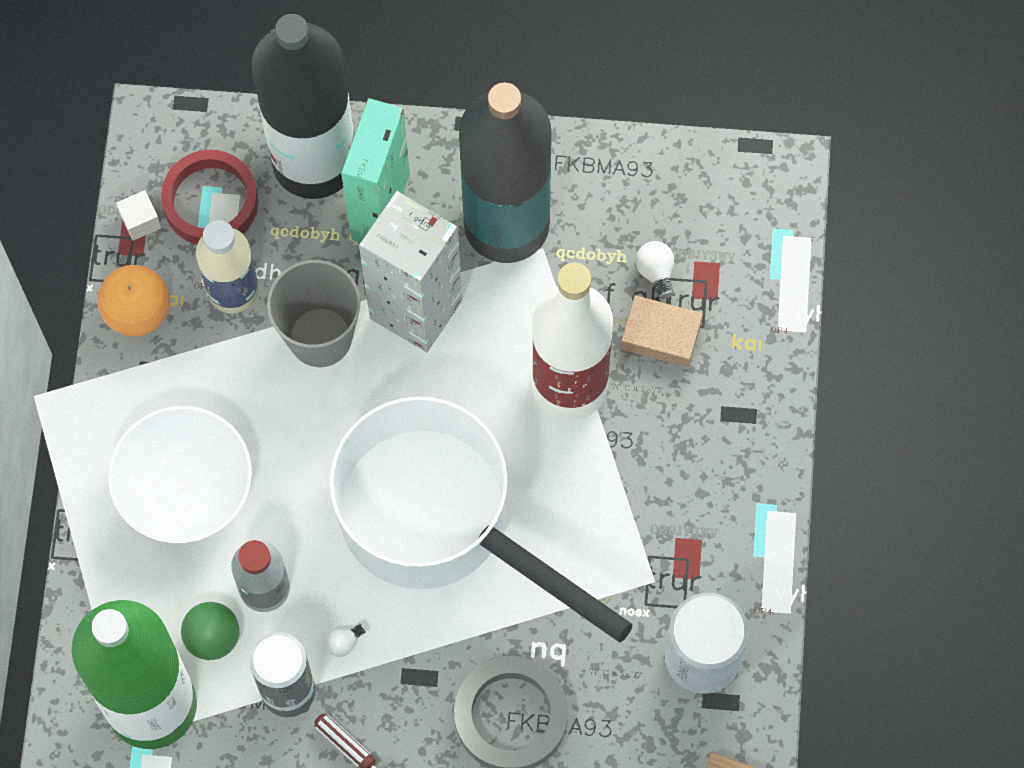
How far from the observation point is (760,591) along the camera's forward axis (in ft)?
9.61

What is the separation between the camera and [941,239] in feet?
13.28

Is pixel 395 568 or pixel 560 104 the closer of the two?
pixel 395 568

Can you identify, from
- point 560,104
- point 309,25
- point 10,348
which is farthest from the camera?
point 560,104

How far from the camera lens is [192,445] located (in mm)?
2972

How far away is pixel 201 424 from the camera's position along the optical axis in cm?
295.8

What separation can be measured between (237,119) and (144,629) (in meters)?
0.67

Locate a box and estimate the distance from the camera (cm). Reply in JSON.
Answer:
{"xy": [375, 165], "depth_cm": 288.5}

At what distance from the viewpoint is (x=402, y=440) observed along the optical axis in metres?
2.98

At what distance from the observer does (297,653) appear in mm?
2774

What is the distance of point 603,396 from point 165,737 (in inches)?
21.51

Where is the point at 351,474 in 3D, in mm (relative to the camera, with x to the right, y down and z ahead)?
(-159, 90, 2966)

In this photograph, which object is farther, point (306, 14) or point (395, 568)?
point (306, 14)

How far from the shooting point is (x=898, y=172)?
4078 millimetres

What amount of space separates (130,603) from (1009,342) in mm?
1678

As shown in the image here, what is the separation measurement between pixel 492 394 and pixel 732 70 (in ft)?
4.13

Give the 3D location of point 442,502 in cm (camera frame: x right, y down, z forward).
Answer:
(-6.9, 11.7, 295.6)

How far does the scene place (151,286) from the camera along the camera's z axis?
9.747 feet
